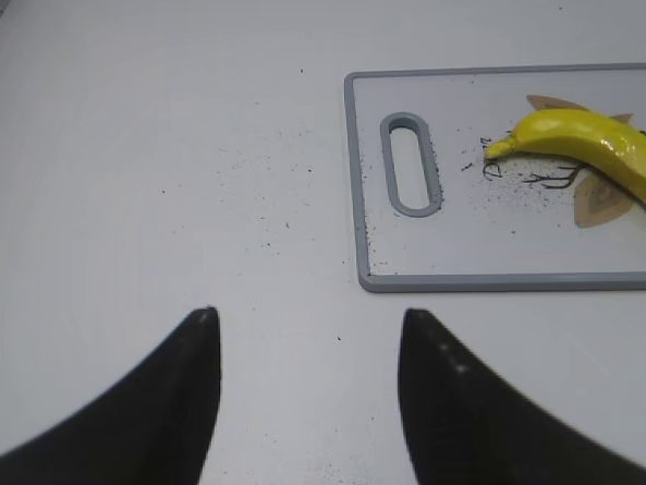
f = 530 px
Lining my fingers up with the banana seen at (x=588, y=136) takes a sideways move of 21.0 cm right.
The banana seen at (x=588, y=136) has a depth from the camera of 40.1 cm.
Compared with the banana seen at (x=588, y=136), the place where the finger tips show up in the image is lower.
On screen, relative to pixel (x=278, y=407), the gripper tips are higher.
